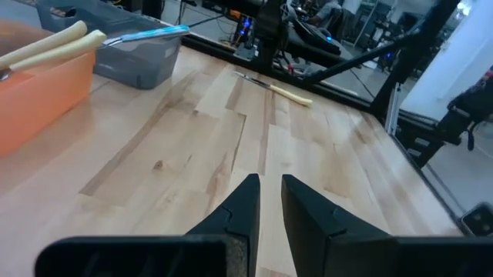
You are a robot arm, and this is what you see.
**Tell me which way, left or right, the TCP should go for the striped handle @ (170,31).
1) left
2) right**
1

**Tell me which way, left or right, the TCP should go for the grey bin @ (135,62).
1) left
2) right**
1

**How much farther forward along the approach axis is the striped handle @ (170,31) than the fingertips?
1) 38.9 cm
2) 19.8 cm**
1

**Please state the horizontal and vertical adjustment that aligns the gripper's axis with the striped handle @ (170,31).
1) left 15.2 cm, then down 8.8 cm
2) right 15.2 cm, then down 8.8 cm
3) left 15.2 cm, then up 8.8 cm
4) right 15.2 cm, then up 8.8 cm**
3

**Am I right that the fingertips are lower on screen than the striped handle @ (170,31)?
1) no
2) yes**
2

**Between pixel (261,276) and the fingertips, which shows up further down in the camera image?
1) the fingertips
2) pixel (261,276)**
2

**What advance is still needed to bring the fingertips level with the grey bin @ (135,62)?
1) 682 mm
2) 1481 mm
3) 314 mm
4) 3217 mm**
3

